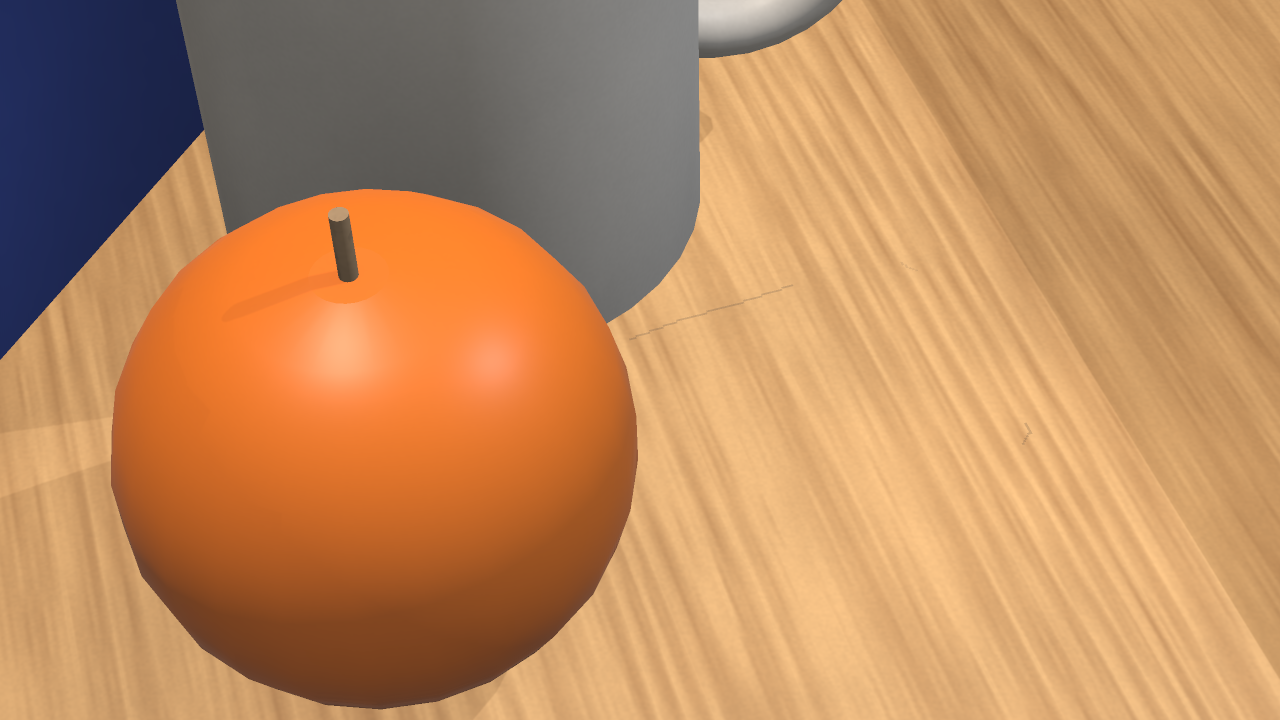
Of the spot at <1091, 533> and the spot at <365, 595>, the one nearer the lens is the spot at <365, 595>.
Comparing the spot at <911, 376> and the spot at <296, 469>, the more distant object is the spot at <911, 376>.
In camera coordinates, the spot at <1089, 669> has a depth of 12.3 in.
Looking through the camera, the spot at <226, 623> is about 10.9 in away.
